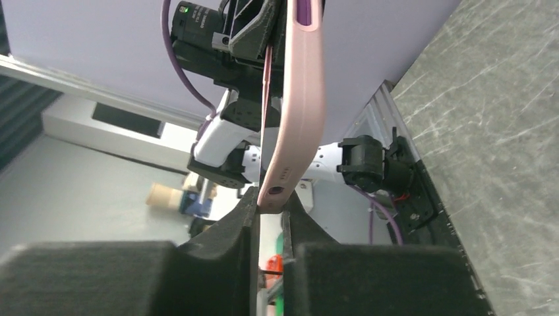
Query: What side-to-side motion aligns the claw with the pink case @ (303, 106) in millimeters? A rough figure will do. Number only. Use signs: + is right.
Result: +11
